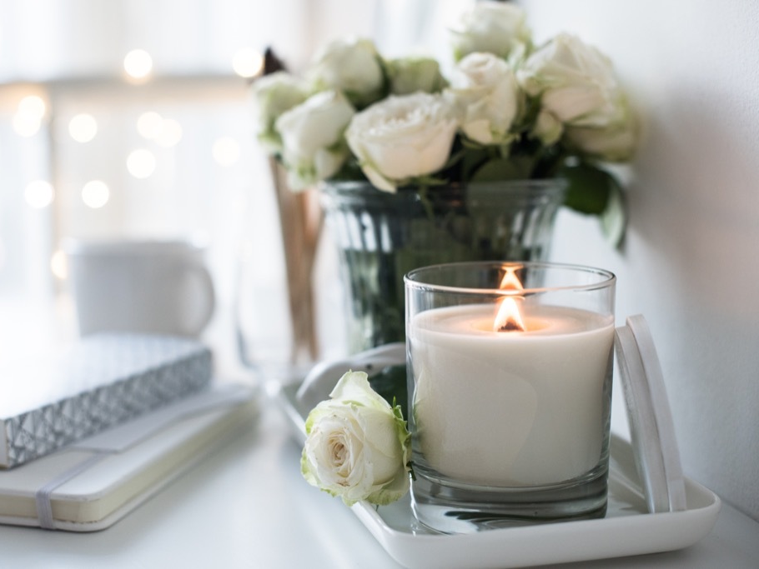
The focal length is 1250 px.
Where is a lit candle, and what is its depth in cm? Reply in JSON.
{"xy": [510, 390], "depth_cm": 53.3}
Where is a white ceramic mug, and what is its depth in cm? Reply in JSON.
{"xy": [139, 286], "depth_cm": 89.3}
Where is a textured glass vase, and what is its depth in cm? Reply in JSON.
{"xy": [429, 239], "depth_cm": 66.8}
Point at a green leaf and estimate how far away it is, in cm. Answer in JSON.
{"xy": [596, 199], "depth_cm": 67.5}
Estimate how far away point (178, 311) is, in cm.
89.8
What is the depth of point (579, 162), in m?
0.692
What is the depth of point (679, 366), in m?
0.632
